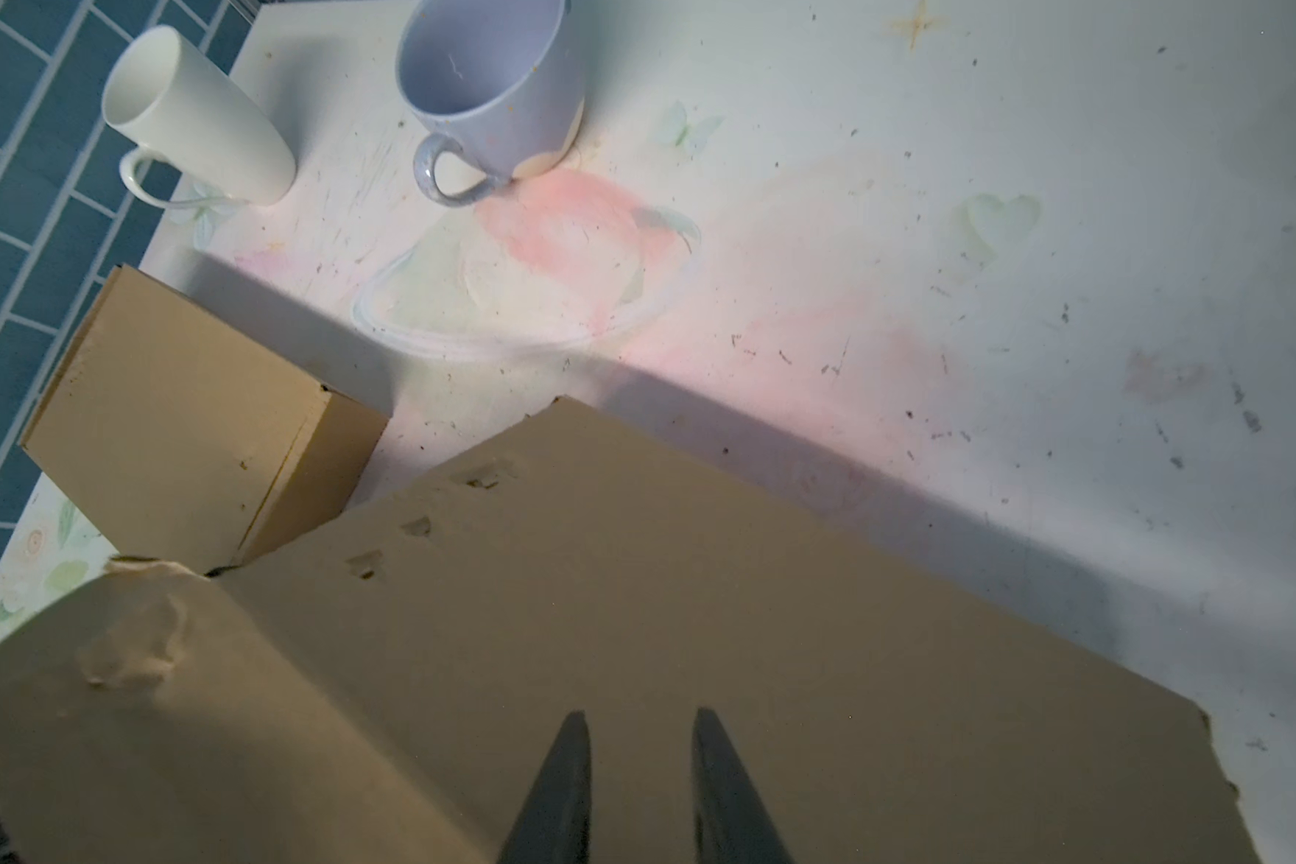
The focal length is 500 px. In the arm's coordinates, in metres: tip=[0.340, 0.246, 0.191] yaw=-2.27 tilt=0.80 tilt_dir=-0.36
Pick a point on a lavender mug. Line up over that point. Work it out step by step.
Lavender mug: at (511, 49)
Going straight down, the gripper lands at: (740, 653)
Offset right in the image ≈ -0.133 m
Offset up in the image ≈ 0.381 m
Image right, in the arm's axes = (cos(yaw), sin(yaw)) = (cos(-2.27), sin(-2.27)) = (-0.644, -0.765)
Image up, in the arm's axes = (-sin(yaw), cos(yaw)) = (0.765, -0.644)
Move = offset right × image right + offset up × image up = -0.133 × (-0.644, -0.765) + 0.381 × (0.765, -0.644) = (0.377, -0.144) m
Target = tip + move = (0.340, 0.246) + (0.377, -0.144) = (0.717, 0.102) m
Distance to move = √(0.377² + (-0.144)²) = 0.404 m
Lined up already (within 0.02 m)? 0.404 ≥ 0.02, so no
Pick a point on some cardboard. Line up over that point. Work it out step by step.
Cardboard: at (196, 445)
Going straight down, the gripper lands at: (740, 653)
Offset right in the image ≈ -0.347 m
Offset up in the image ≈ 0.120 m
Image right, in the arm's axes = (cos(yaw), sin(yaw)) = (cos(-2.27), sin(-2.27)) = (-0.644, -0.765)
Image up, in the arm's axes = (-sin(yaw), cos(yaw)) = (0.765, -0.644)
Move = offset right × image right + offset up × image up = -0.347 × (-0.644, -0.765) + 0.120 × (0.765, -0.644) = (0.315, 0.188) m
Target = tip + move = (0.340, 0.246) + (0.315, 0.188) = (0.655, 0.434) m
Distance to move = √(0.315² + 0.188²) = 0.367 m
Lined up already (within 0.02 m)? 0.367 ≥ 0.02, so no
